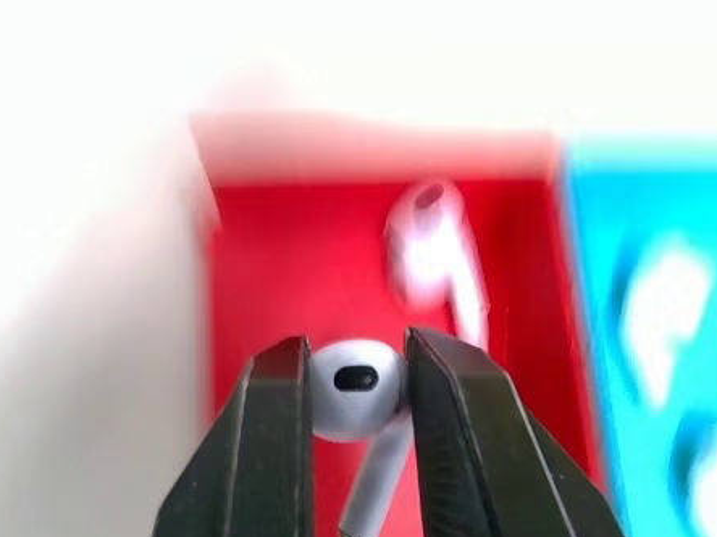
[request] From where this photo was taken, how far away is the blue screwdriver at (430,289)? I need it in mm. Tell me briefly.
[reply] There isn't a blue screwdriver in this view.
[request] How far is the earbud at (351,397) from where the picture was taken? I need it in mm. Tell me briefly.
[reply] The camera is 94 mm from the earbud at (351,397).
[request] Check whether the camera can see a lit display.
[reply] No
